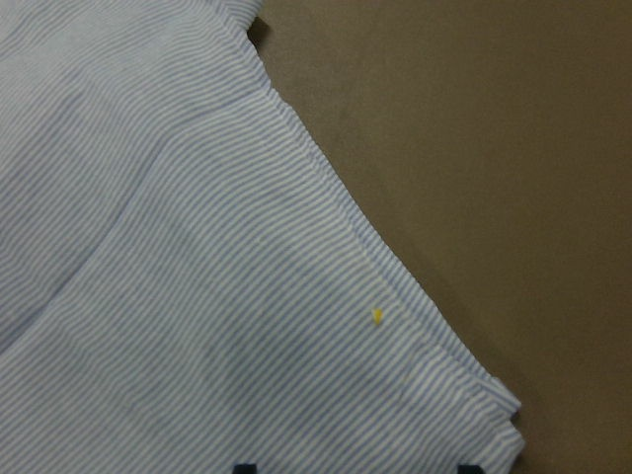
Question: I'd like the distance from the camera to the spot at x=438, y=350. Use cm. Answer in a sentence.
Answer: Along the camera's viewing axis, the spot at x=438, y=350 is 15.7 cm out.

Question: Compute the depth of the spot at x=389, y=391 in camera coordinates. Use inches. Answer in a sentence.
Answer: Seen from the camera, the spot at x=389, y=391 lies at a depth of 5.8 in.

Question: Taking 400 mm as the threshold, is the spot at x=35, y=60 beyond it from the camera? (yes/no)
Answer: No.

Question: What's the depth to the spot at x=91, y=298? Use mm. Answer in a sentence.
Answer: Relative to the camera, the spot at x=91, y=298 sits at a depth of 172 mm.

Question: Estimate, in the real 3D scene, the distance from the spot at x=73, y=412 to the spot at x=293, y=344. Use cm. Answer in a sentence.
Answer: The vector from the spot at x=73, y=412 to the spot at x=293, y=344 has a length of 8.5 cm.

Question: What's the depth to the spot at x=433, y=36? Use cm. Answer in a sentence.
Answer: From the viewpoint of this photo, the spot at x=433, y=36 is 21.1 cm away.

